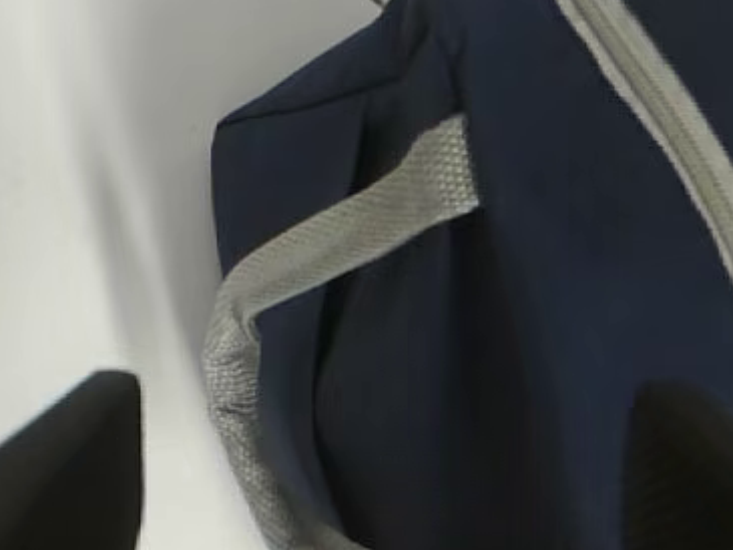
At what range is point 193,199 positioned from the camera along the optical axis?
0.397 m

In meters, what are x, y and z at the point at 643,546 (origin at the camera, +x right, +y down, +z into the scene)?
(0.030, 0.030, 0.111)

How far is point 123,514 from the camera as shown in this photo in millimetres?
105

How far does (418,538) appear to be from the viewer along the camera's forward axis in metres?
0.259

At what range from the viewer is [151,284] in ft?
1.285

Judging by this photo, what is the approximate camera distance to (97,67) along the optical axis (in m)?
0.390

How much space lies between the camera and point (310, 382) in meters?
0.303

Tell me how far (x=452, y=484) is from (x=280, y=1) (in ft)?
0.797

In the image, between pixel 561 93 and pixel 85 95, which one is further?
pixel 85 95

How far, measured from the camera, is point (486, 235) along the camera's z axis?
21.0 centimetres

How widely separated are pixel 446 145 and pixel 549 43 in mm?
31

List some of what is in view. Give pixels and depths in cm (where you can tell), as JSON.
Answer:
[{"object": "handle", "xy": [256, 428]}, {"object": "bag", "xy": [575, 227], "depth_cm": 20.4}]

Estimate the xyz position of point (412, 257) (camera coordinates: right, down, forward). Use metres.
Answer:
(0.011, -0.004, 0.241)

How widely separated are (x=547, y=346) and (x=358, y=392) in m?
0.084

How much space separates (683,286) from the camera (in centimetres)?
20.7

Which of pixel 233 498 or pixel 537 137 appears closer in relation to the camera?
pixel 537 137
